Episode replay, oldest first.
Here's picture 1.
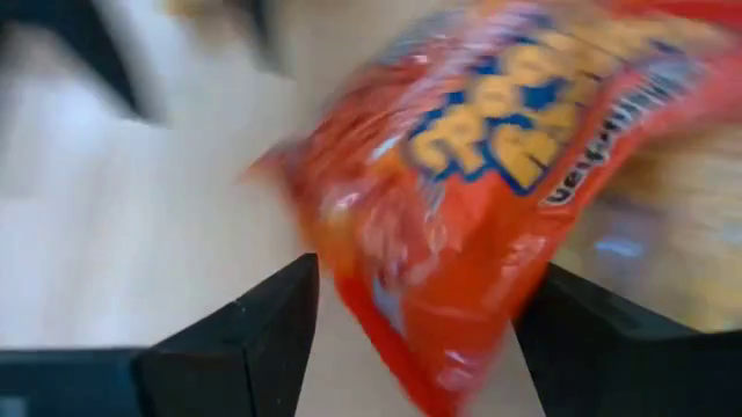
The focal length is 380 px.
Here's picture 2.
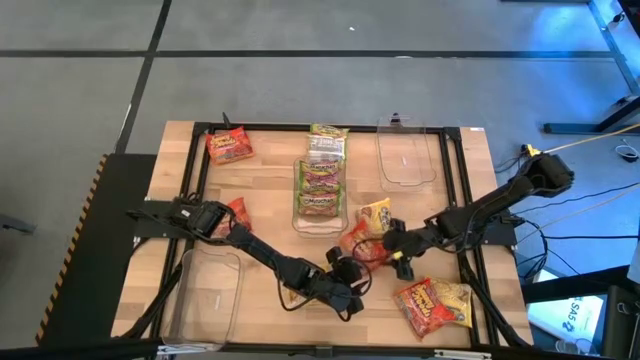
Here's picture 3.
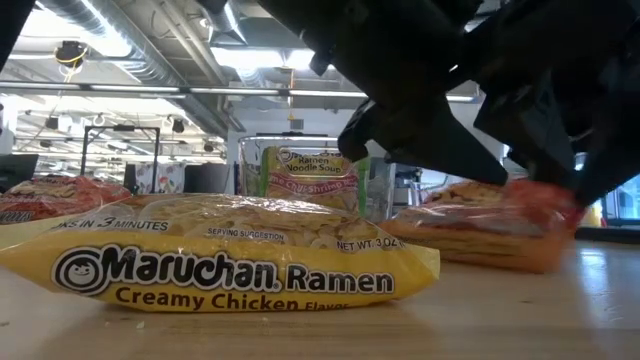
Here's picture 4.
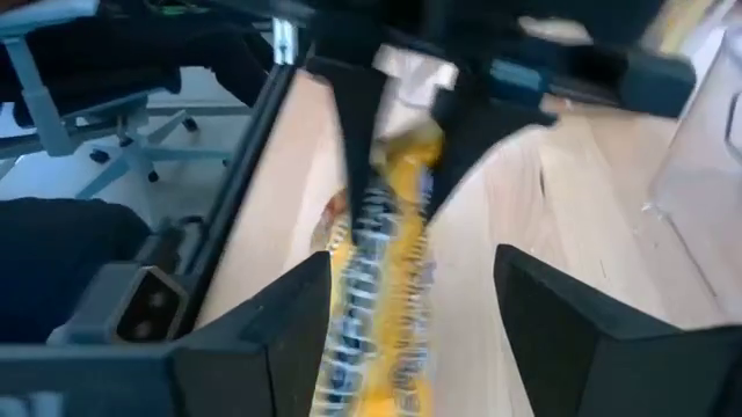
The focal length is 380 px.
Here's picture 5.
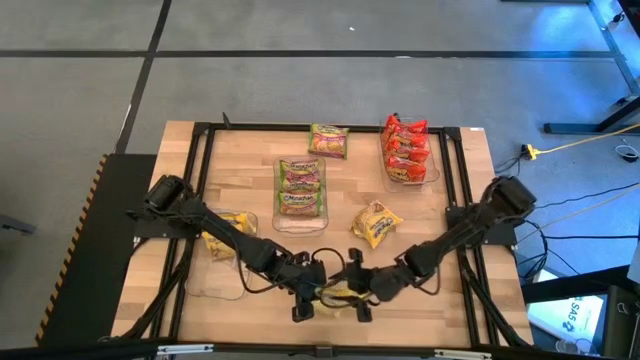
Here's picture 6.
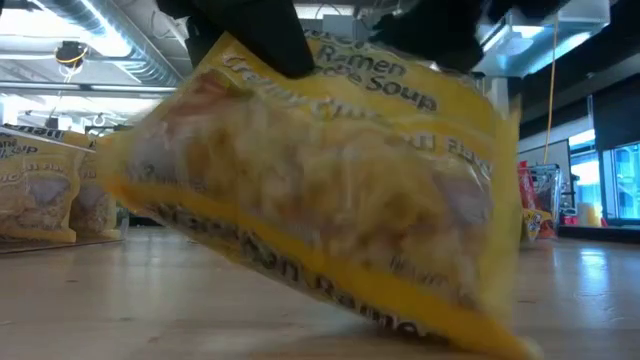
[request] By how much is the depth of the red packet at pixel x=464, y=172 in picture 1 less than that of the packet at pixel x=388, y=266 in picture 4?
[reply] 3.9 centimetres
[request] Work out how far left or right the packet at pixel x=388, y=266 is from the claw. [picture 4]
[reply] 0.4 centimetres to the left
